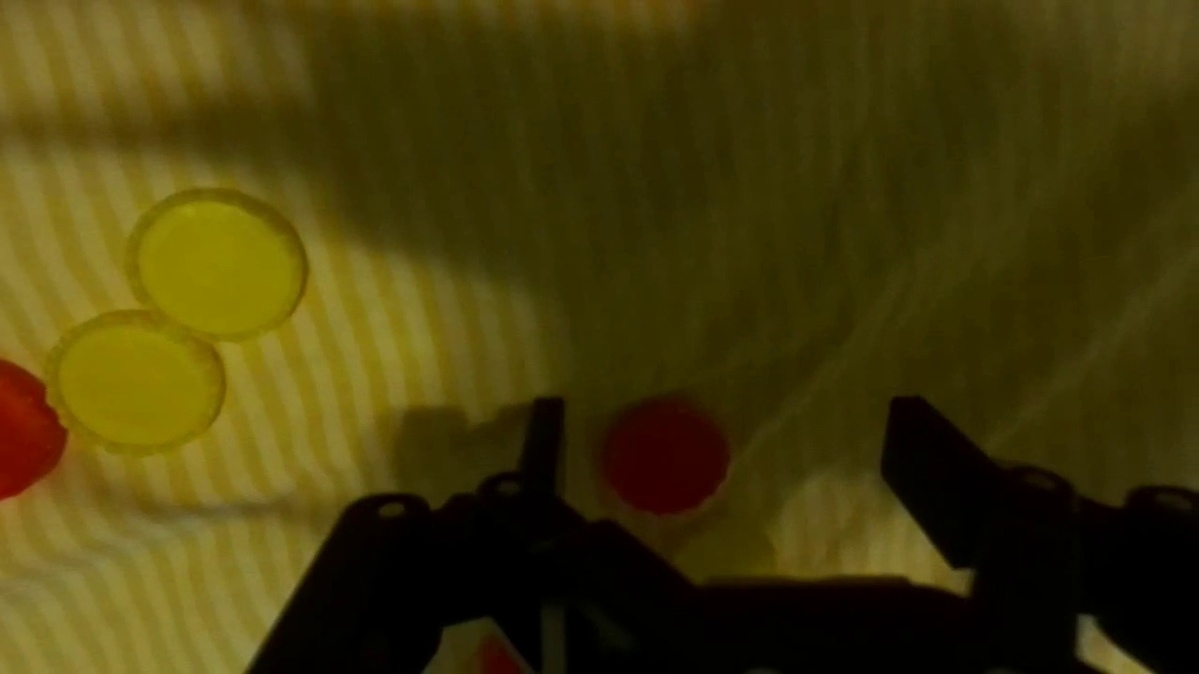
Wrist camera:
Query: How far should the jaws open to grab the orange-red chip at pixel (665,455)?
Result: Around 34 mm, I'd say.
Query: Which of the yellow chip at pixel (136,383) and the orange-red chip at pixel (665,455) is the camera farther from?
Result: The more distant is the orange-red chip.
